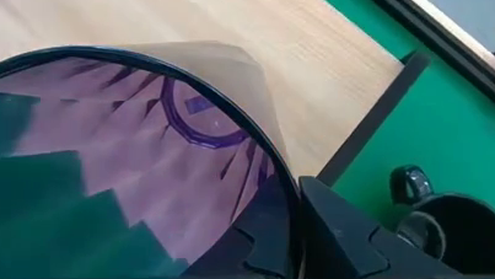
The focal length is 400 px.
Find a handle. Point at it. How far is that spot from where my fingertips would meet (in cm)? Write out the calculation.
Where the fingertips would meet: at (305, 194), depth ≈ 10.9 cm
Handle: at (409, 182), depth ≈ 35.0 cm
Forward = object depth - fingertip depth = 35.0 - 10.9 = 24.1 cm
Right of the fingertips ≈ 11.5 cm
Down from the fingertips ≈ 3.1 cm
Straight-line distance = √(forward² + right² + down²) = √(24.1² + 11.5² + 3.1²) = 26.9 cm
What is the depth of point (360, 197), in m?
0.412
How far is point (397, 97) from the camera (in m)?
0.238
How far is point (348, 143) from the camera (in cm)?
23.3
